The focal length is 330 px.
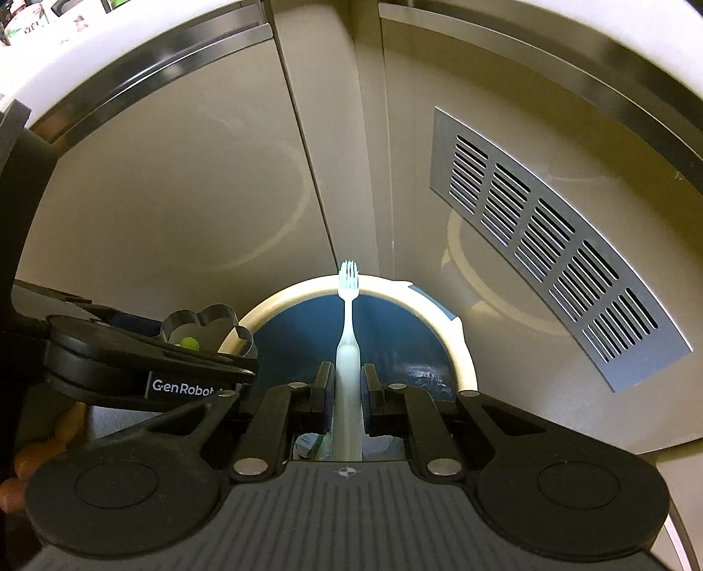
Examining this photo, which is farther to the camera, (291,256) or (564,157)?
(291,256)

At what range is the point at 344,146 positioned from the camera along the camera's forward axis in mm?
331

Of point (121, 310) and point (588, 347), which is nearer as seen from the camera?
point (588, 347)

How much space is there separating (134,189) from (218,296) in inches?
7.45

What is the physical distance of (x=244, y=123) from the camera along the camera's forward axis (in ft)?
0.827

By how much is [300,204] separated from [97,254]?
0.753ft

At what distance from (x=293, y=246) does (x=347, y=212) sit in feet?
0.268

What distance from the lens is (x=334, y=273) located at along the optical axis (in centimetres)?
49.2

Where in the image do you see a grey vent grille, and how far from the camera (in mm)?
[549,251], 184 mm

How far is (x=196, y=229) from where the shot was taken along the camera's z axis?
0.306 meters

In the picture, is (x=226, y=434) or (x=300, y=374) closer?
(x=226, y=434)

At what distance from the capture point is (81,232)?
0.224 m

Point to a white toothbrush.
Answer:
(348, 347)

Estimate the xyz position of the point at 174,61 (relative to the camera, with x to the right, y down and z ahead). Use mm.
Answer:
(-131, -175, 175)

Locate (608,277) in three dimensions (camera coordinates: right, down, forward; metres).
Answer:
(0.150, -0.009, 0.145)

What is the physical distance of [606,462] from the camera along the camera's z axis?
1.76 inches

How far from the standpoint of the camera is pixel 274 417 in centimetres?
7.6

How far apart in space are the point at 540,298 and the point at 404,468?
0.687 ft

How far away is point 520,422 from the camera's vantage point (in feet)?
0.231
